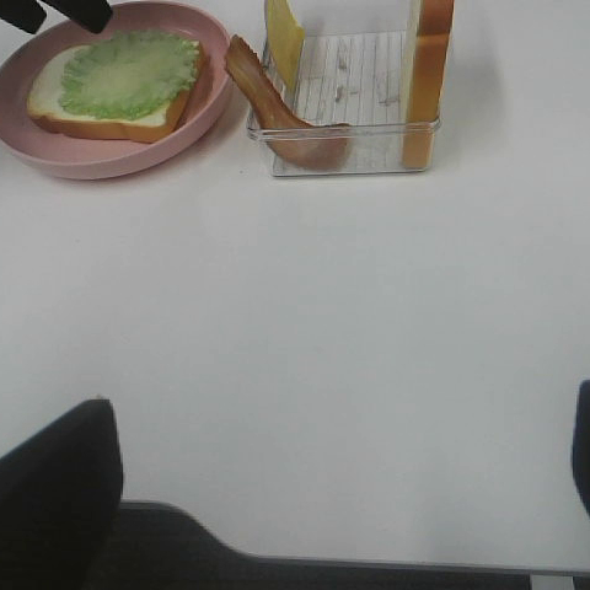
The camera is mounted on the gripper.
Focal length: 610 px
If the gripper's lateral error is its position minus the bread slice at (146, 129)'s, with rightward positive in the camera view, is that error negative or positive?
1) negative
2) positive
2
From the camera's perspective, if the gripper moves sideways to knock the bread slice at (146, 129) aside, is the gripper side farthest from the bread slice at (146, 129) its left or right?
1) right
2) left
1
